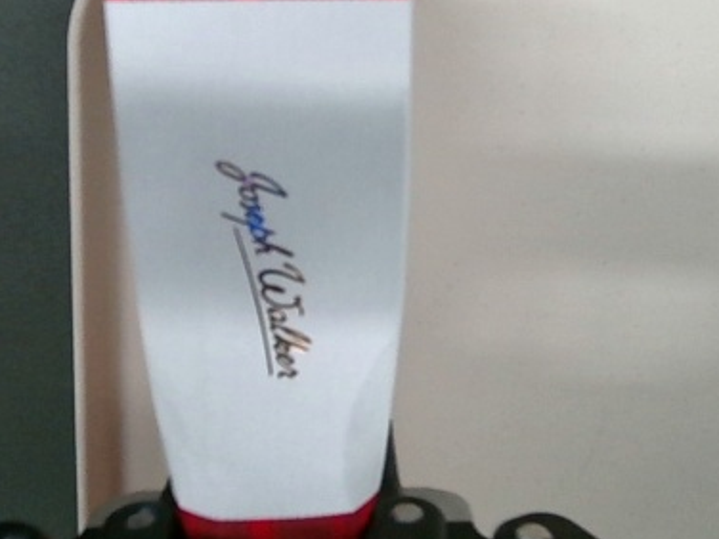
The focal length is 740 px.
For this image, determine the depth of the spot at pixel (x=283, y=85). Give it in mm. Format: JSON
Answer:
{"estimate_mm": 96}
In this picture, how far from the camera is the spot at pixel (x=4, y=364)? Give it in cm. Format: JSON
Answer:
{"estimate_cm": 21.2}
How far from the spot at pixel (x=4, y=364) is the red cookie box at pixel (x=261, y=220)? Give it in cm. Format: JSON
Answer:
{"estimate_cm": 14.4}
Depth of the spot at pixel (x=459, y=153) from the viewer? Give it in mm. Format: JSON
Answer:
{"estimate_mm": 196}
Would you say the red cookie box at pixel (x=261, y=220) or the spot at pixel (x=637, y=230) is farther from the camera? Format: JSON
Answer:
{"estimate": "spot at pixel (x=637, y=230)"}
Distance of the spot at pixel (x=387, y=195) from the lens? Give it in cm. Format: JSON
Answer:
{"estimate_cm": 10.3}
